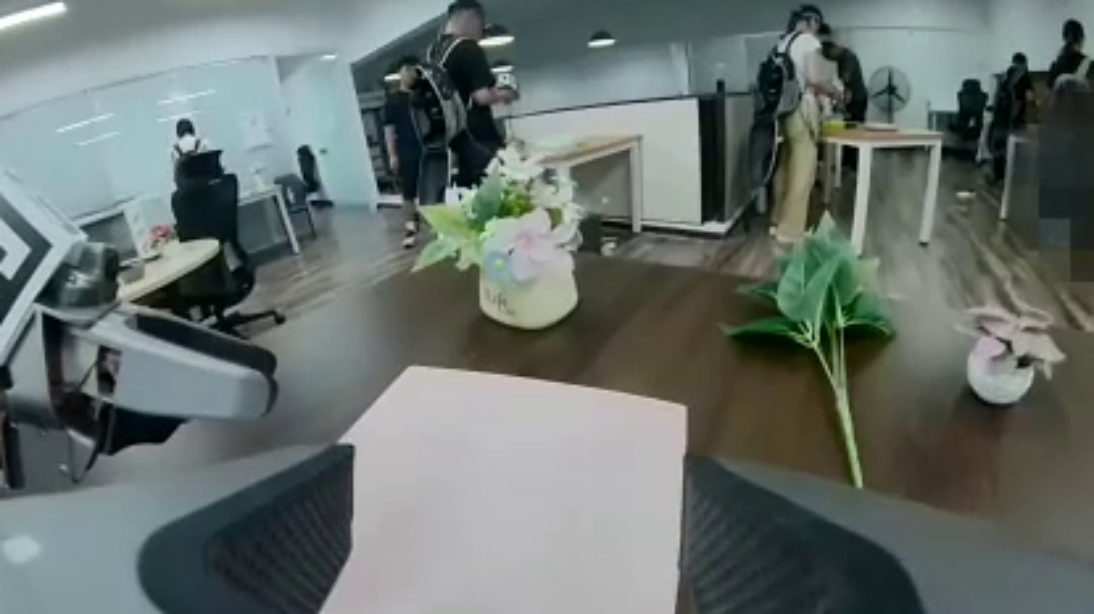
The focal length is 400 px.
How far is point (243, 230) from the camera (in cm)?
400.5
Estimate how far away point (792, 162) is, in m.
2.061
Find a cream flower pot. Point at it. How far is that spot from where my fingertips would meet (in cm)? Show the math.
Where the fingertips would meet: at (487, 448), depth ≈ 10.7 cm
Cream flower pot: at (536, 307), depth ≈ 45.3 cm
Forward = object depth - fingertip depth = 45.3 - 10.7 = 34.6 cm
Right of the fingertips ≈ 3.5 cm
Down from the fingertips ≈ -0.1 cm
Total distance = sqrt(forward^2 + right^2 + down^2) = sqrt(34.6^2 + 3.5^2 + (-0.1)^2) = 34.8 cm
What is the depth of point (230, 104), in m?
3.969
